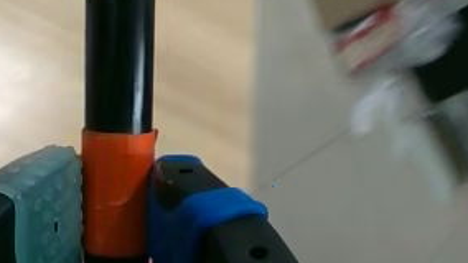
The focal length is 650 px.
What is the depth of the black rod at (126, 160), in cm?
11.9
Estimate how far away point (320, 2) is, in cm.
201.8
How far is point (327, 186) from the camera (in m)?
1.810
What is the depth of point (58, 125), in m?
0.384
